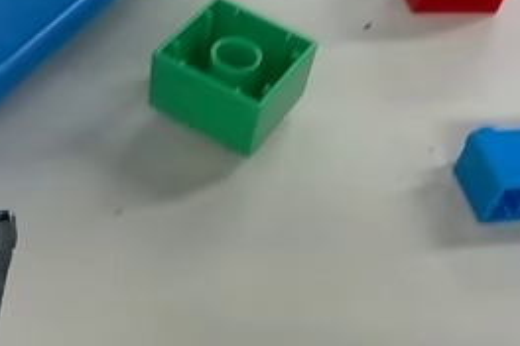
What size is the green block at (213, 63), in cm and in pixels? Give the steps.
Real size ≈ 3.6 cm
Endpoints: (170, 41), (292, 105)
Apparent size = √((292 − 170)² + (105 − 41)²) = 138 px
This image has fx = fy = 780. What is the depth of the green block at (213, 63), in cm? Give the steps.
Distance = focal length × real size / apparent size = 780 × 3.6 / 138 = 20.3 cm
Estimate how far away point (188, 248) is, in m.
0.187
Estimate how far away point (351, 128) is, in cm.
21.9
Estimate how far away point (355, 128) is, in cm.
21.9
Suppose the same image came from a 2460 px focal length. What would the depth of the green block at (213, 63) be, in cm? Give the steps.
Distance = focal length × real size / apparent size = 2460 × 3.6 / 138 = 64.2 cm
